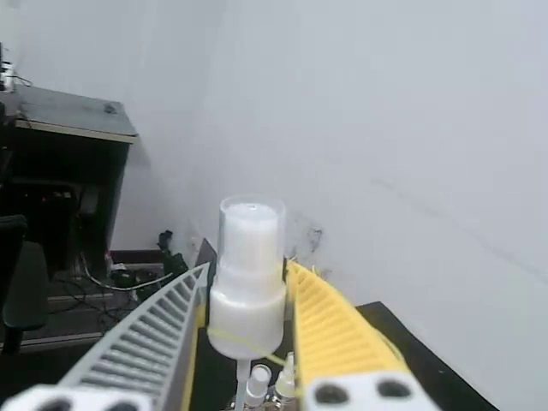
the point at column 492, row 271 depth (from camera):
612 millimeters
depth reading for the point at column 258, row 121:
1118 millimeters
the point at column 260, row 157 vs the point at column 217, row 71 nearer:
The point at column 260, row 157
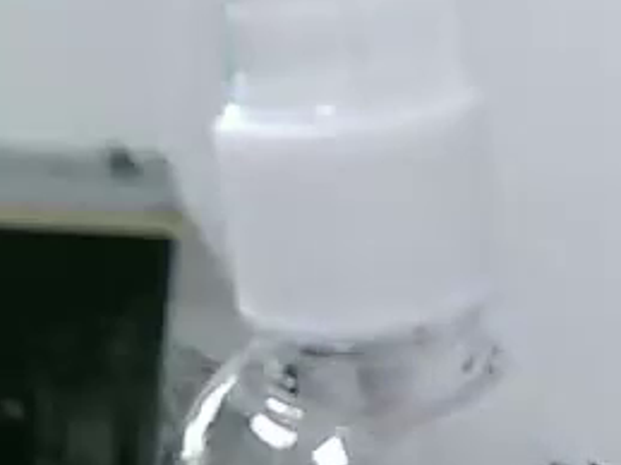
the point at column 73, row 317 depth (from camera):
1756 millimeters
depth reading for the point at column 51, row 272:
1726 millimeters
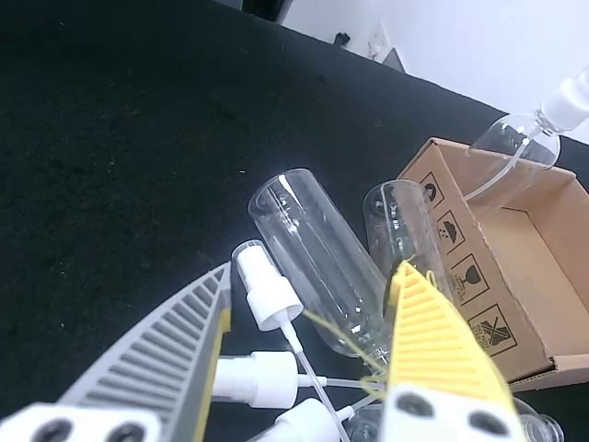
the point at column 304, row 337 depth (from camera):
206 millimeters
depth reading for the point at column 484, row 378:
82 millimeters
